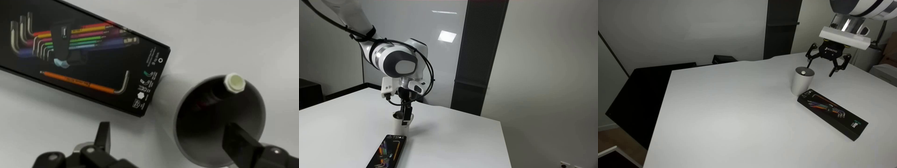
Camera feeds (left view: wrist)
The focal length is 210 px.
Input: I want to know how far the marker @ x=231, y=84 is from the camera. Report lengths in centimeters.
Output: 16.0cm
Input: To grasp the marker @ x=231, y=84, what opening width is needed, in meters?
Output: 0.015m
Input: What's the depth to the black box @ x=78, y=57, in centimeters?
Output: 24.4cm
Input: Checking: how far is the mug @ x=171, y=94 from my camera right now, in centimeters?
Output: 20.5cm
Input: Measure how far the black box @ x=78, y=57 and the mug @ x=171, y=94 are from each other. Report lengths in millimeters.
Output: 115mm
